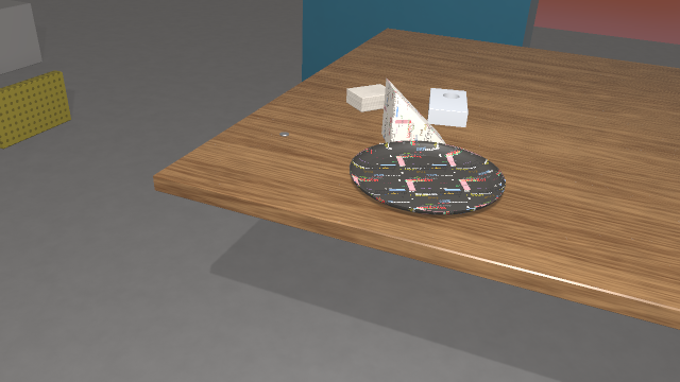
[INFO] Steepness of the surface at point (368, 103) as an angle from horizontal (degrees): 89 degrees
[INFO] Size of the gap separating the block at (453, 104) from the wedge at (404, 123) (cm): 4.4 centimetres
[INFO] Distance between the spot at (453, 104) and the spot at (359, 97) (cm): 19.4 centimetres
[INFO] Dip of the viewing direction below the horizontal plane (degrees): 29 degrees
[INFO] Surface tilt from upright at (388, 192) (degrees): 90 degrees
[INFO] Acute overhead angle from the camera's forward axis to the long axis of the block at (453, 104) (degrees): 8 degrees
